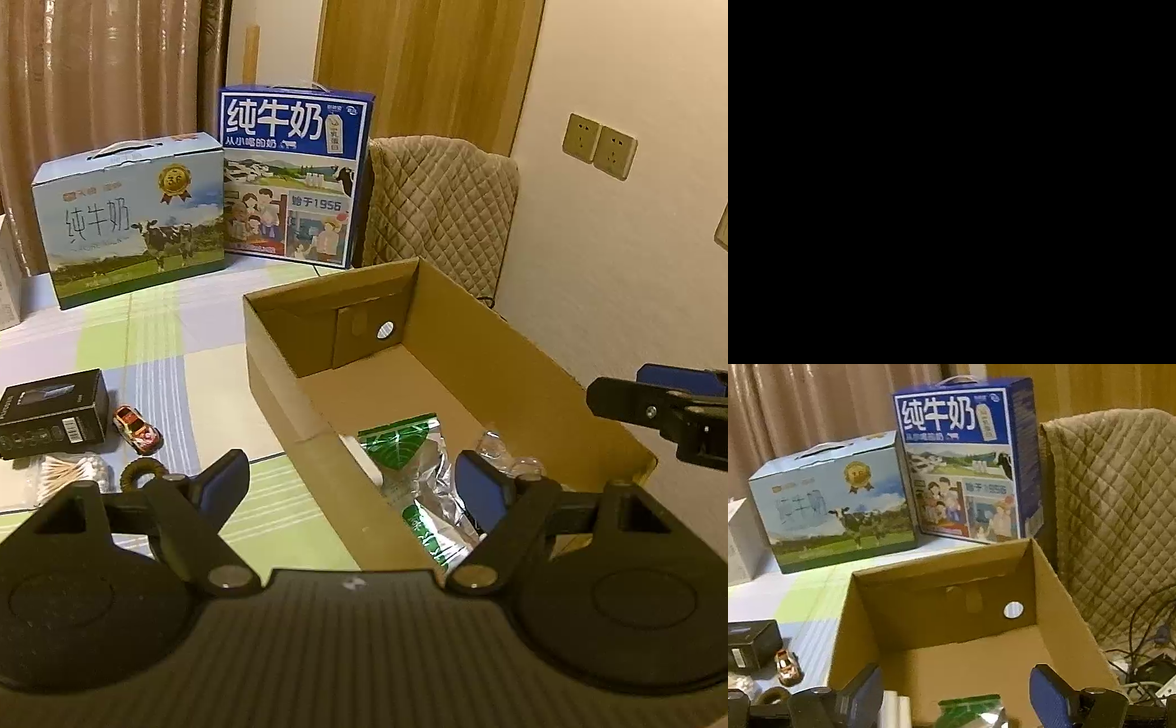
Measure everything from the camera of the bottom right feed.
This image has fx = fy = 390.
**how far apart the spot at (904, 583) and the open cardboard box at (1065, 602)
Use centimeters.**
18.8 centimeters

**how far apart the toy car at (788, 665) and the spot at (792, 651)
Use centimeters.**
3.7 centimeters

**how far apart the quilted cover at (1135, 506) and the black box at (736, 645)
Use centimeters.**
73.3 centimeters

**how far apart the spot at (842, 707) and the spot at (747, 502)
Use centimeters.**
81.5 centimeters

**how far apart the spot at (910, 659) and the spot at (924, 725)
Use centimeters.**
10.7 centimeters

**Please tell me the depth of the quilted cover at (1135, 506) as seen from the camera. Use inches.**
28.9 inches

